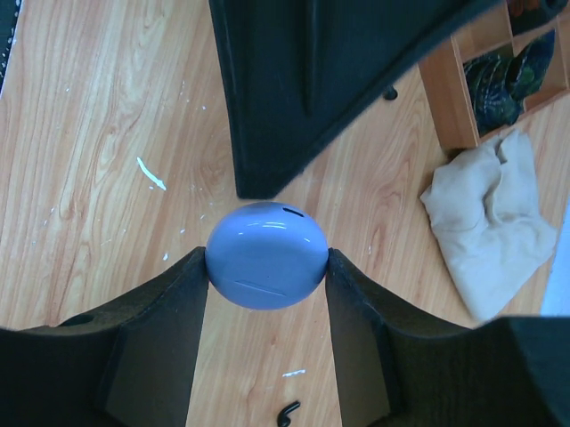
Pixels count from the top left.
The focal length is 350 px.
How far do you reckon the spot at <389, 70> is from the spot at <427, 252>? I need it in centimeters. approx. 37.6 centimeters
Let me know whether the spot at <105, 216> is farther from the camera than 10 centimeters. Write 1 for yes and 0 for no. 1
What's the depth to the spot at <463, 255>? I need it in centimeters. approx. 40.4 centimeters
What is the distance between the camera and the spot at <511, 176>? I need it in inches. approx. 15.9 inches
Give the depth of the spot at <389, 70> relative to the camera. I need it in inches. approx. 3.6 inches
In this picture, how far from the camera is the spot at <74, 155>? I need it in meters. approx. 0.266 meters
